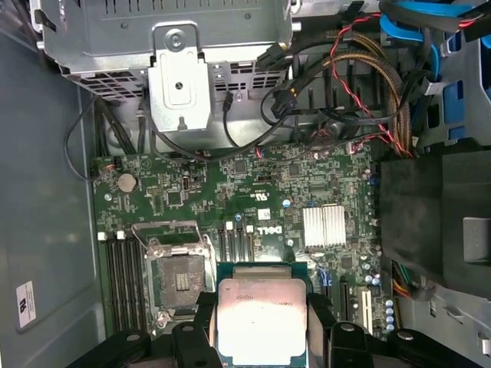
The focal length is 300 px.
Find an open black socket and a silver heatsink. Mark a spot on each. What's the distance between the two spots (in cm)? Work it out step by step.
Open black socket: pixel (178, 271), depth ≈ 33.2 cm
Silver heatsink: pixel (324, 225), depth ≈ 32.6 cm
Difference across the image ≈ 16.6 cm
Depth difference = 33.2 - 32.6 = 0.6 cm
Straight-line distance = sqrt(difference across the image^2 + depth difference^2) = sqrt(16.6^2 + 0.6^2) = 16.6 cm
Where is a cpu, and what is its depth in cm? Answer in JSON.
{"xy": [261, 316], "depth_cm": 14.1}
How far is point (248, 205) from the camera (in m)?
0.332
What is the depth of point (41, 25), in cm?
19.0
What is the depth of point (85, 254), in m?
0.312
